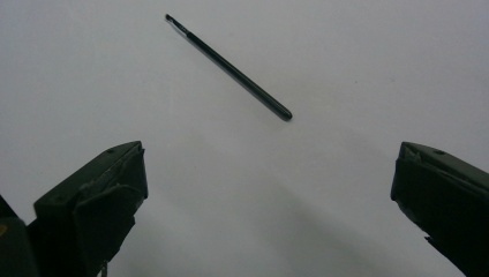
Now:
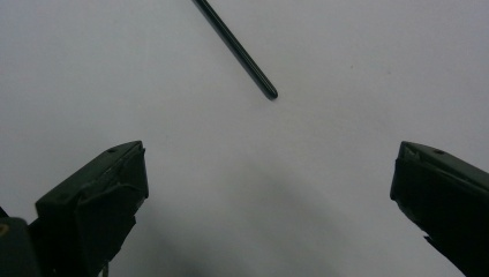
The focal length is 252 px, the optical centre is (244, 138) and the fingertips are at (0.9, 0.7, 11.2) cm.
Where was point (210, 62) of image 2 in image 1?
[227, 99]
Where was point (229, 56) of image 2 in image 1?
[243, 91]
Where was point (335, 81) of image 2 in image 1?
[343, 96]
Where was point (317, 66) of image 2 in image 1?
[324, 86]
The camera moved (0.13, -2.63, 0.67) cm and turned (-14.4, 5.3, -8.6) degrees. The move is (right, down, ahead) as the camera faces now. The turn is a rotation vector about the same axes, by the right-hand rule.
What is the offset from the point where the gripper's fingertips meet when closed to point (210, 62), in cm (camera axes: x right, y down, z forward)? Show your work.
Match in image 1: (227, 99)
Lens distortion: small
Corrected for the turn = (227, 99) rotated by (14.4, -5.3, 8.6) degrees = (213, 25)
Disparity in y = 25 - 62 = -37 px
Pixels from centre = 25 - 138 = -113 px
Depth = (focal length * move down - pixels from centre * move ahead) / disparity = (252 * (-2.63) - (-113) * 0.67) / (-37) = (-662.76 - (-75.71)) / (-37) = -587.05 / (-37) = 15.9 cm
Right of the camera = (x - centre x) * depth / focal length = (210 - 244) * 15.9 / 252 = -2.1 cm
Down from the camera = (y - centre y) * depth / focal length = (62 - 138) * 15.9 / 252 = -4.8 cm
Offset = (right, down, depth) - fingertips = (-2.1, -4.8, 15.9) - (0.9, 0.7, 11.2) = (-3.0, -5.5, 4.7) cm
Between the fingers? no
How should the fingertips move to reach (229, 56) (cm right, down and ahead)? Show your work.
Match in image 1: (243, 91)
Lens distortion: small
Corrected for the turn = (243, 91) rotated by (14.4, -5.3, 8.6) degrees = (231, 19)
Disparity in y = 19 - 56 = -37 px
Pixels from centre = 19 - 138 = -119 px
Depth = (focal length * move down - pixels from centre * move ahead) / disparity = (252 * (-2.63) - (-119) * 0.67) / (-37) = (-662.76 - (-79.73)) / (-37) = -583.03 / (-37) = 15.8 cm
Right of the camera = (x - centre x) * depth / focal length = (229 - 244) * 15.8 / 252 = -0.9 cm
Down from the camera = (y - centre y) * depth / focal length = (56 - 138) * 15.8 / 252 = -5.1 cm
Offset = (right, down, depth) - fingertips = (-0.9, -5.1, 15.8) - (0.9, 0.7, 11.2) = (-1.8, -5.8, 4.6) cm
Between the fingers? no
